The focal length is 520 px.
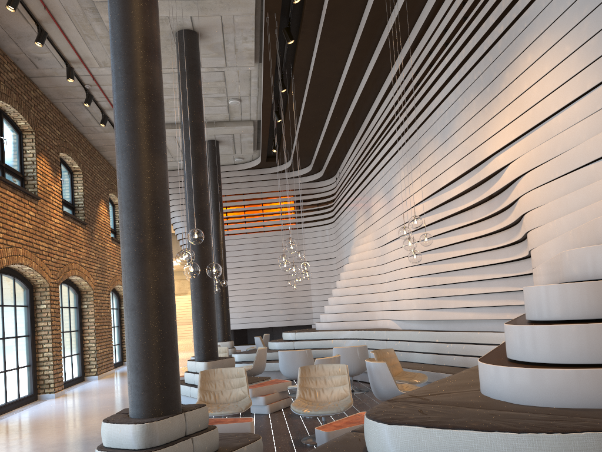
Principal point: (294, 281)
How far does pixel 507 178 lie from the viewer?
528cm

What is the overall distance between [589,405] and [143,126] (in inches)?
129

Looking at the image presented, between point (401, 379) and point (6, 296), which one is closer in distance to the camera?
point (401, 379)

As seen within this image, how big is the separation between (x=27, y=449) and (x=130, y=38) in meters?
4.71

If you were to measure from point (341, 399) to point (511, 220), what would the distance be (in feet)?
8.73

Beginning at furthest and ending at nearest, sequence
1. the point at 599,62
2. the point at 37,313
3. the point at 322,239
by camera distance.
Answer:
the point at 322,239, the point at 37,313, the point at 599,62

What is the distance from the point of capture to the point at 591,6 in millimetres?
3791

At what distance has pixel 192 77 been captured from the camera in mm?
8301

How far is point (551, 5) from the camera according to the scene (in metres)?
4.27

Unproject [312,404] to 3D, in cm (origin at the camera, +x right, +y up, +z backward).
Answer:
(19, -133, -565)

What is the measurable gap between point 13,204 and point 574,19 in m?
8.52

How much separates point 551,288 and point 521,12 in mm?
3513

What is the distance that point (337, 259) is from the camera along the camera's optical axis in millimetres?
15215

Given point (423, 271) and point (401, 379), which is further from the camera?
point (423, 271)

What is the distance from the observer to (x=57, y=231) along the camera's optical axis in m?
10.9

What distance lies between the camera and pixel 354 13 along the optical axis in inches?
306

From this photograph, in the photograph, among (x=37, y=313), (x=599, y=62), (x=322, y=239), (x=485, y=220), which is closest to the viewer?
(x=599, y=62)

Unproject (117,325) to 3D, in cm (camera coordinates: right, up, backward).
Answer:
(-569, -140, -1660)

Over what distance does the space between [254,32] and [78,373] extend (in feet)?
29.1

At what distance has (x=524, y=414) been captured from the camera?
209cm

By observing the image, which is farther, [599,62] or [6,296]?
[6,296]

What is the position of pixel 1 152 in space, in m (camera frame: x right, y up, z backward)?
(-5.16, 2.28, -9.12)

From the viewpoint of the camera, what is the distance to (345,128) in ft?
38.4
